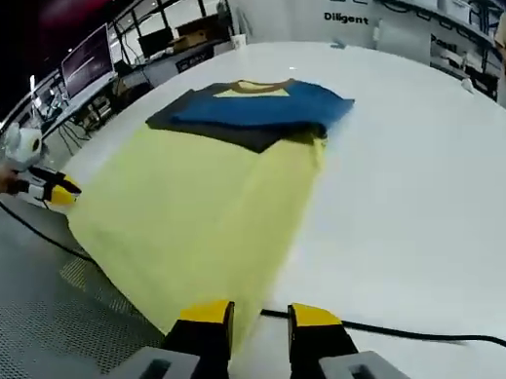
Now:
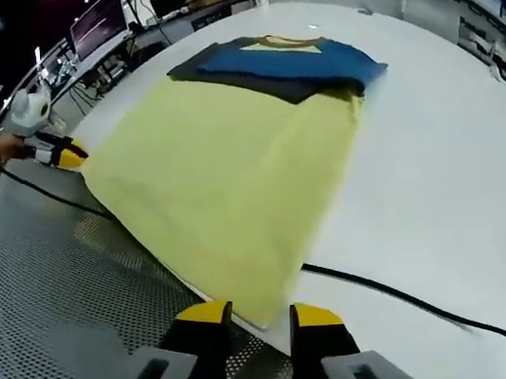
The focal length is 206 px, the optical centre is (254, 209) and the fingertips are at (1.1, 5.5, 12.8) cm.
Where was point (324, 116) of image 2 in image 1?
[286, 162]
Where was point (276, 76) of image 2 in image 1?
[243, 125]
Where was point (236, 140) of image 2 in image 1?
[202, 192]
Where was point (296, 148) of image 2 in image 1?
[258, 197]
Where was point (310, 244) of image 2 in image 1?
[270, 290]
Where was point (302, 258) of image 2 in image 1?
[261, 305]
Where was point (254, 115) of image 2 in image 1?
[220, 166]
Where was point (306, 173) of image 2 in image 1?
[266, 222]
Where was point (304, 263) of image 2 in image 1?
[263, 309]
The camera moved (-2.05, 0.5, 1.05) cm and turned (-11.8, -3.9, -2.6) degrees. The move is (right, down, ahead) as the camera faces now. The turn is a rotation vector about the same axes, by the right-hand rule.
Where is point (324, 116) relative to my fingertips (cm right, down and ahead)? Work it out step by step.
Same point in image 1: (286, 162)
Lens distortion: too large to triangulate
Depth by eye ~ 19.2 cm
Right of the camera ~ 7.3 cm
Down from the camera ~ -9.8 cm
Offset = (right, down, depth) - fingertips = (7.3, -9.8, 19.2) - (1.1, 5.5, 12.8) = (6.2, -15.3, 6.4) cm
Between the fingers? no
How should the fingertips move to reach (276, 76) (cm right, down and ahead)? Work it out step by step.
Same point in image 1: (243, 125)
Lens distortion: too large to triangulate
Depth by eye ~ 23.6 cm
Right of the camera ~ 3.0 cm
Down from the camera ~ -18.0 cm
Offset = (right, down, depth) - fingertips = (3.0, -18.0, 23.6) - (1.1, 5.5, 12.8) = (1.9, -23.5, 10.8) cm
Between the fingers? no
